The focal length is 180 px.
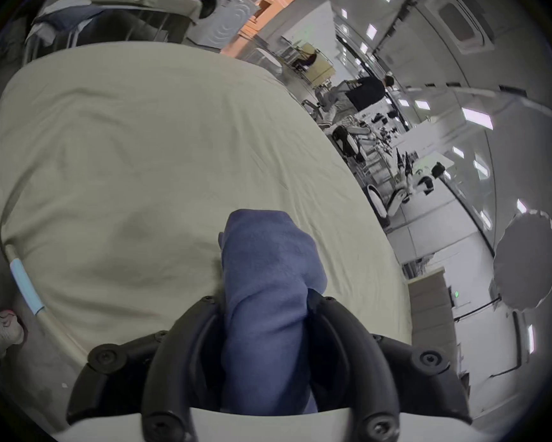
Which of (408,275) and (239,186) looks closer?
(239,186)

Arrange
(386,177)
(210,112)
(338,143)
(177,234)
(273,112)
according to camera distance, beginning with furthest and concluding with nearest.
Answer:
(386,177)
(338,143)
(273,112)
(210,112)
(177,234)

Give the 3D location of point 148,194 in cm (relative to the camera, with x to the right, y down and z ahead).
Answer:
(-14.2, -2.9, 16.7)

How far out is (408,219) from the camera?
317.2 cm

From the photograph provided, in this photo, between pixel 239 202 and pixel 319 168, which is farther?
pixel 319 168

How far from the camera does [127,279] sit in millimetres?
123

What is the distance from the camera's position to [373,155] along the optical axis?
14.992ft

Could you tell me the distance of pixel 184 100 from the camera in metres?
0.262

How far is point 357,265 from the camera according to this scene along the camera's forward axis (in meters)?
0.496

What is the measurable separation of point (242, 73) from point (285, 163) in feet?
1.545

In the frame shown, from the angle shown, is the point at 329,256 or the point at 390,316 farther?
the point at 390,316

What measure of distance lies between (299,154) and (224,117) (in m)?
0.259

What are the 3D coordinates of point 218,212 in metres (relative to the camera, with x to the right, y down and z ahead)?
(-0.075, -0.010, 0.229)

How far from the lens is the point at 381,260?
2.499ft

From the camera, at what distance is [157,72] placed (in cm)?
23.4

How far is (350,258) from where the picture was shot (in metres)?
0.478

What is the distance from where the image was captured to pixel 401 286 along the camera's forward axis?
1008 millimetres

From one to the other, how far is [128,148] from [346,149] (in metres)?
3.967

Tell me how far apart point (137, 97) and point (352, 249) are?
637mm

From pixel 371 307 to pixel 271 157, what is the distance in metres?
0.524

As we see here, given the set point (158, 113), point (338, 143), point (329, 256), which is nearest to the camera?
point (158, 113)

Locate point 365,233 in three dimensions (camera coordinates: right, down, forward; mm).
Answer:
(372, 56, 696)

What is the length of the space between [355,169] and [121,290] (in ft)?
14.858
